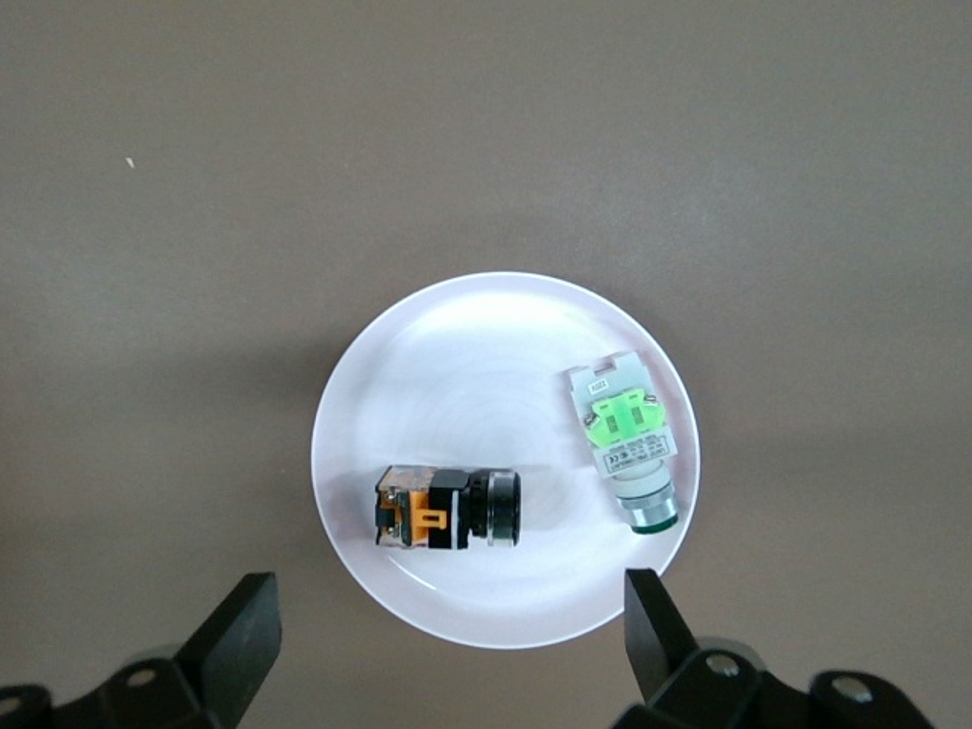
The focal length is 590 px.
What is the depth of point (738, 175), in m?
0.275
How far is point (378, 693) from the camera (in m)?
0.313
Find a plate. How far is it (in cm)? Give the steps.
Pixel: (453, 380)
Edge pixels: (370, 593), (639, 325)
Apparent span = √((639 - 370)² + (593 - 325)²) = 380 px
True span ≈ 18.4 cm
Distance = focal length × true span / apparent span = 590 × 18.4 / 380 = 28.6 cm
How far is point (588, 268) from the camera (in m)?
0.283
